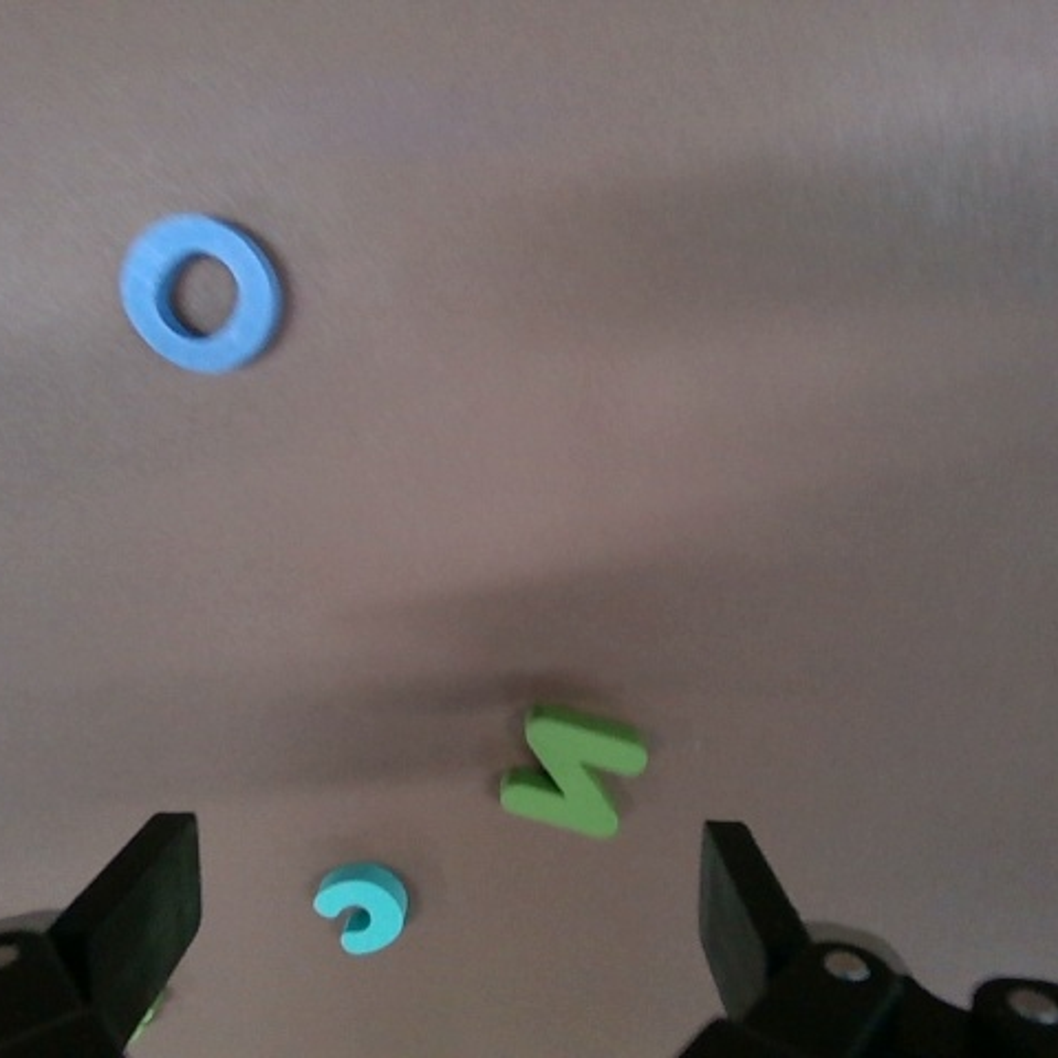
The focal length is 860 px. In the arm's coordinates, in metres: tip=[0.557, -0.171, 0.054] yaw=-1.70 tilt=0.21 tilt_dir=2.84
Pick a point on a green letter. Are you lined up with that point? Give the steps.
Green letter: pixel (571, 770)
Going straight down, the gripper lands at: (472, 714)
Gap right in the image ~ 0.026 m
Gap up in the image ~ -0.012 m
Image right, in the arm's axes = (cos(yaw), sin(yaw)) = (cos(-1.70), sin(-1.70)) = (-0.129, -0.992)
Image up, in the arm's axes = (-sin(yaw), cos(yaw)) = (0.992, -0.129)
Move = gap right * image right + gap up * image up = 0.026 * (-0.129, -0.992) + (-0.012) * (0.992, -0.129) = (-0.015, -0.024) m
Target = tip + move = (0.557, -0.171) + (-0.015, -0.024) = (0.542, -0.195) m
Distance to move = sqrt((-0.015)**2 + (-0.024)**2) = 0.028 m
Lined up (within 0.02 m)? 0.028 >= 0.02, so no
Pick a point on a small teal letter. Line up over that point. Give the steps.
Small teal letter: pixel (362, 907)
Going straight down, the gripper lands at: (472, 714)
Gap right in the image ~ -0.031 m
Gap up in the image ~ -0.055 m
Image right, in the arm's axes = (cos(yaw), sin(yaw)) = (cos(-1.70), sin(-1.70)) = (-0.129, -0.992)
Image up, in the arm's axes = (-sin(yaw), cos(yaw)) = (0.992, -0.129)
Move = gap right * image right + gap up * image up = -0.031 * (-0.129, -0.992) + (-0.055) * (0.992, -0.129) = (-0.051, 0.038) m
Target = tip + move = (0.557, -0.171) + (-0.051, 0.038) = (0.506, -0.133) m
Distance to move = sqrt((-0.051)**2 + 0.038**2) = 0.064 m
Lined up already (within 0.02 m)? 0.064 >= 0.02, so no
